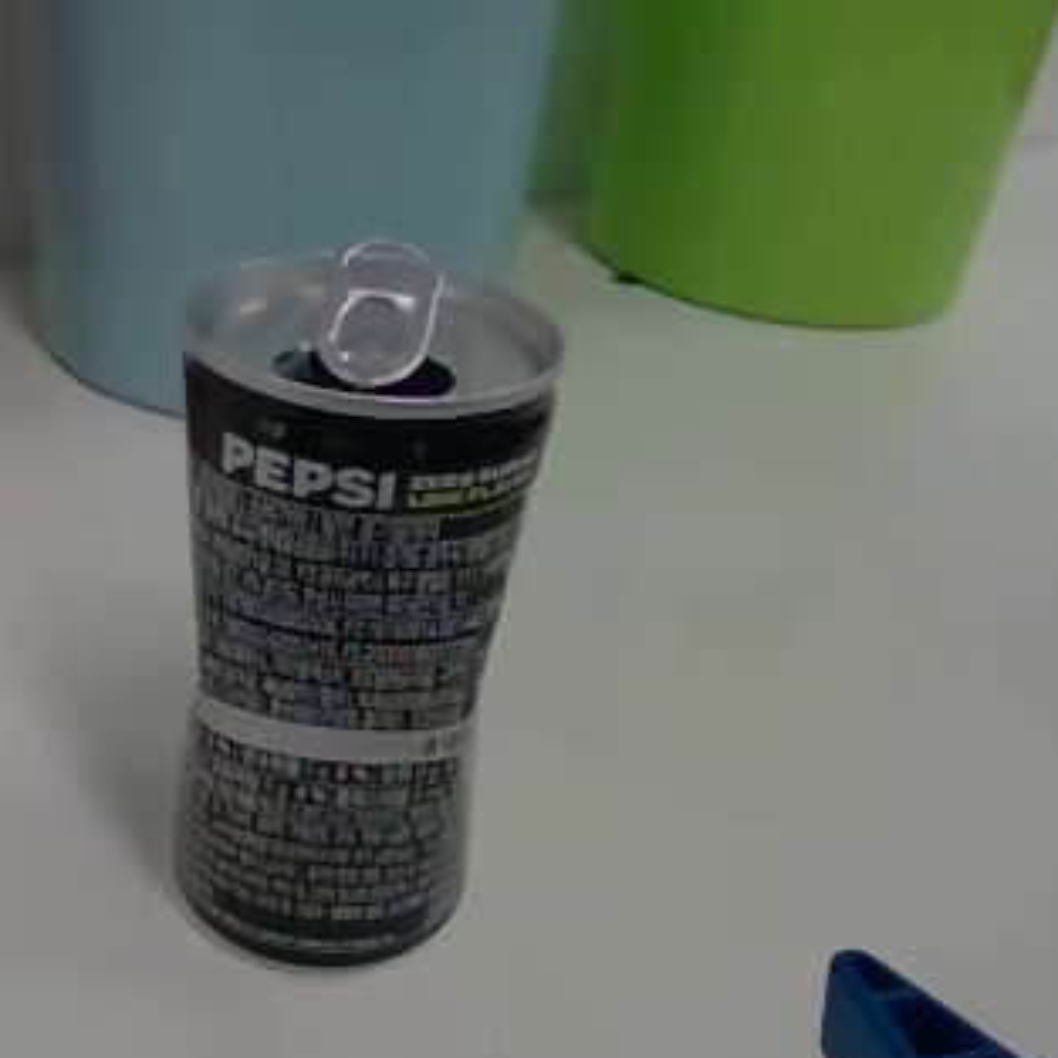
The can is approximately 43 millimetres in width.
From one end to the other, the can is roughly 112 millimetres.
The image puts the can at a depth of 174 millimetres.
